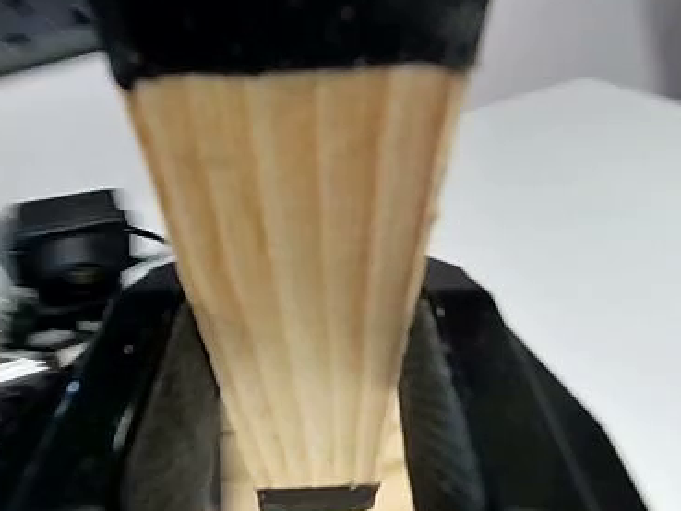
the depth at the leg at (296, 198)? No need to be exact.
56 millimetres.
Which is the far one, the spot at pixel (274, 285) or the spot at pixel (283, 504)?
The spot at pixel (283, 504).
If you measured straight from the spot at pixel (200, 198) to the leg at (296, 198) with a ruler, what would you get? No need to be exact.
10 millimetres.
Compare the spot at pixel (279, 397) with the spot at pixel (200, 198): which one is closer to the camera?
The spot at pixel (200, 198).
